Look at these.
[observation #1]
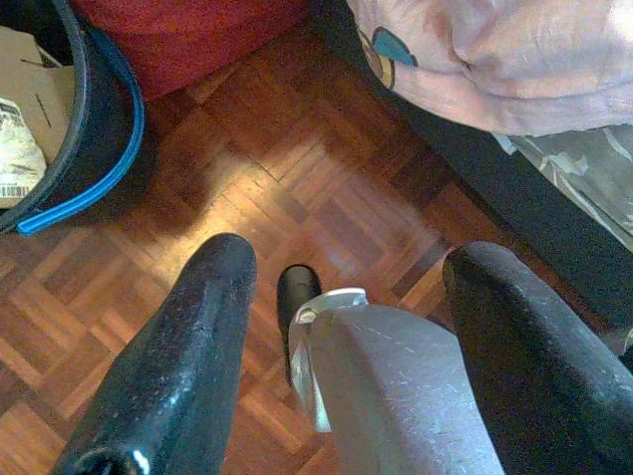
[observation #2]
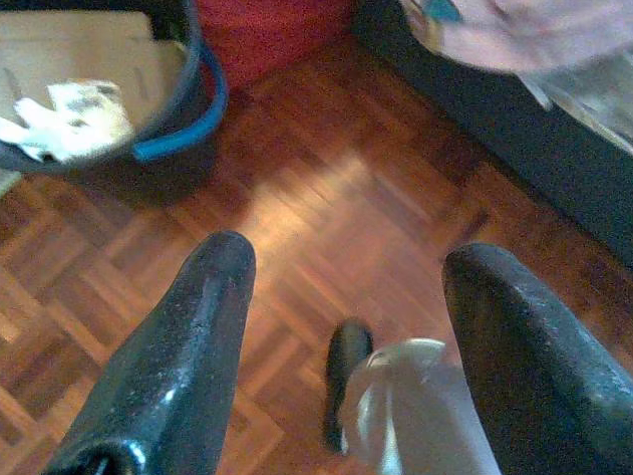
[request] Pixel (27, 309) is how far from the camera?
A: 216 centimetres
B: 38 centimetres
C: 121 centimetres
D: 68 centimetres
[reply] D
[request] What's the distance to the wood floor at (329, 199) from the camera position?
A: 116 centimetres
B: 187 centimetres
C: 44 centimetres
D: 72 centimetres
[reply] D
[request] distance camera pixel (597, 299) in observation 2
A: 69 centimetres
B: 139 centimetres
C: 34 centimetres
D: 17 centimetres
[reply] A
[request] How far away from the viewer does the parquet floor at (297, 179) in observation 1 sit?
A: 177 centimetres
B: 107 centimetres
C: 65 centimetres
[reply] C
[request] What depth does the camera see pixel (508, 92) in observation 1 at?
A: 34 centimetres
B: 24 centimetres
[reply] A
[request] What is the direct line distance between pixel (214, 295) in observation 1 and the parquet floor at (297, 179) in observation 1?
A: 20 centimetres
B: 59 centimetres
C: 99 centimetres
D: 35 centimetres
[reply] B
